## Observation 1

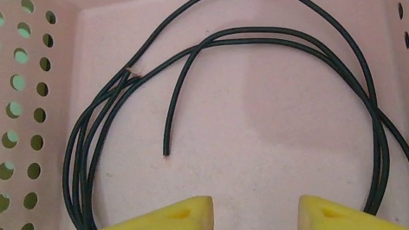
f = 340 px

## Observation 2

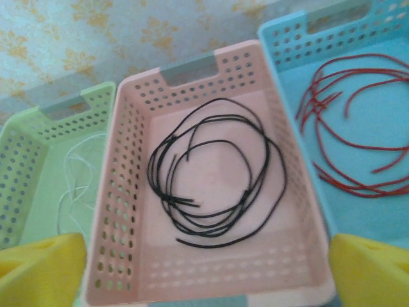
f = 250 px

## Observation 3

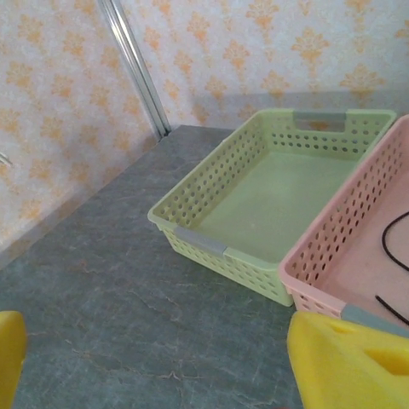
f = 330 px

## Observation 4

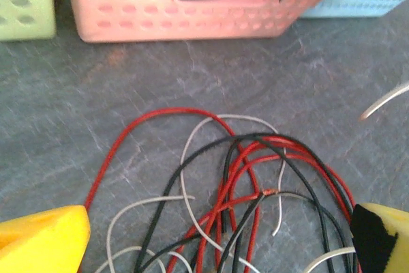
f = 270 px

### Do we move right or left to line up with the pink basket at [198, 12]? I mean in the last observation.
Left

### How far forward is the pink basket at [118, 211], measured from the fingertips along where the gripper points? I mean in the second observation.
16.0 cm

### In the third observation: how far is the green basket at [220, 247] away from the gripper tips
27.7 cm

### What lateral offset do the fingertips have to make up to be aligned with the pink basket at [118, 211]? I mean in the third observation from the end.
Left: 10.3 cm

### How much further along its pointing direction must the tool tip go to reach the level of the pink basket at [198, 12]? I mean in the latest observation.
14.3 cm

